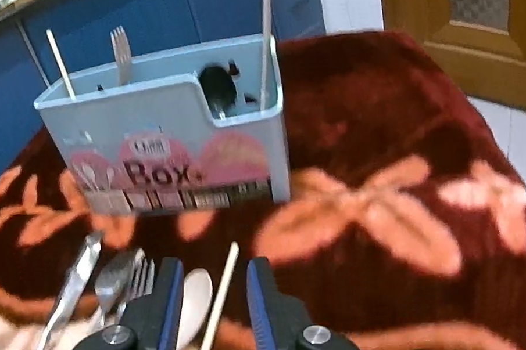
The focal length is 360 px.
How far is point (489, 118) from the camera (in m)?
1.07
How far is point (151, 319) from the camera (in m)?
0.09
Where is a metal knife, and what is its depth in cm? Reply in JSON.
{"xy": [71, 296], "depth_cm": 24.5}
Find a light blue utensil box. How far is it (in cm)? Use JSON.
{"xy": [176, 133], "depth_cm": 24.3}
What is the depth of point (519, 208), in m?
0.18
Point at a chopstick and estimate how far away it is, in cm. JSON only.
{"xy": [210, 337], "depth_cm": 19.1}
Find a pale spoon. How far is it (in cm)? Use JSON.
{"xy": [197, 306], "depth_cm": 20.5}
